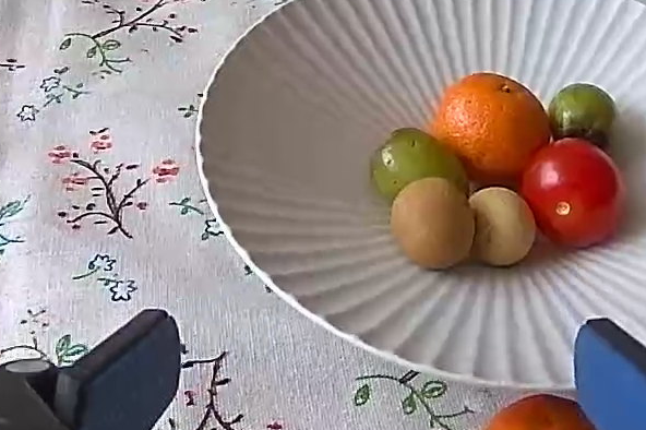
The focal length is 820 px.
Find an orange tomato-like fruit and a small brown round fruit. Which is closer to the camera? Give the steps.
Orange tomato-like fruit: at (490, 120), depth ~ 28.4 cm
Small brown round fruit: at (430, 214), depth ~ 25.3 cm
Compare the depths: 25.3 < 28.4
Closer to the camera: small brown round fruit
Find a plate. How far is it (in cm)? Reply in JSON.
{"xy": [350, 61], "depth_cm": 32.2}
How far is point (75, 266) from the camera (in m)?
0.26
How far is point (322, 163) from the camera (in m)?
0.28
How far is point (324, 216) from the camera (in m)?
0.27
